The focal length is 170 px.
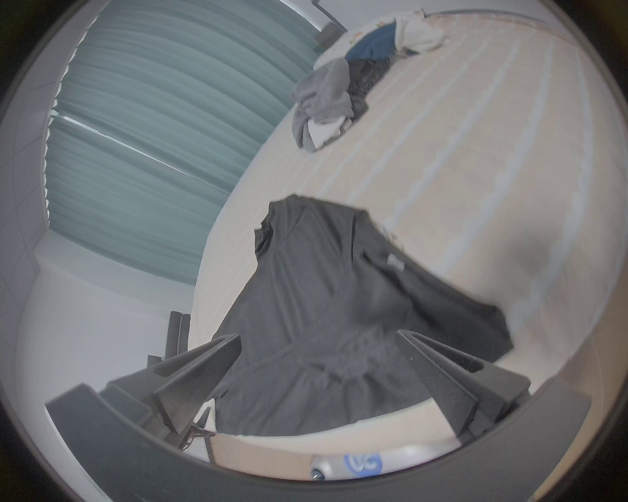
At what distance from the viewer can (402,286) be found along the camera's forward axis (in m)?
0.147

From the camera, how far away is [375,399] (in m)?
0.123

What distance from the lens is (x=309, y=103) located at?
30.4 centimetres

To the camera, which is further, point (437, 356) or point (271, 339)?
point (271, 339)

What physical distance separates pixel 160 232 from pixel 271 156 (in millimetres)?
1803

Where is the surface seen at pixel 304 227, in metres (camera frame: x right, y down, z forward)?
(-0.017, -0.041, 0.294)

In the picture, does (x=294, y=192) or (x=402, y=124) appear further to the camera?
(x=294, y=192)

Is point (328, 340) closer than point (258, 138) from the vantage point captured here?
Yes

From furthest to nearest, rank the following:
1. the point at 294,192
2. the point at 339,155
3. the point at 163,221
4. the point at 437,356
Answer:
the point at 163,221, the point at 294,192, the point at 339,155, the point at 437,356

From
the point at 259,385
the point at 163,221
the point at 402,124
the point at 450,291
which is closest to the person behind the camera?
the point at 450,291

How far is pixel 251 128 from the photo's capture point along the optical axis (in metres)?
1.223

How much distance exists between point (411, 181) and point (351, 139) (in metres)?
0.185

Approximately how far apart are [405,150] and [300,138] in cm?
32.7

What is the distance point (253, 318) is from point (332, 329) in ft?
0.659

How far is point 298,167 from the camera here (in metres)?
0.420

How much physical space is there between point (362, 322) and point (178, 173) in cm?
188.5

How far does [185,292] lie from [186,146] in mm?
1982

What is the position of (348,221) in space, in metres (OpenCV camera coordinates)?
(0.046, -0.038, 0.217)

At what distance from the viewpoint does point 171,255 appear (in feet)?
5.870

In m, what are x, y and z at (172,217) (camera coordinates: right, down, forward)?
(-1.537, -0.365, 1.499)

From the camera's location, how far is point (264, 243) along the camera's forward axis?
371 millimetres

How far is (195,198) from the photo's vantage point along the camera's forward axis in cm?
147.5

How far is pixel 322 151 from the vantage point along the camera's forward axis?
35.7 centimetres
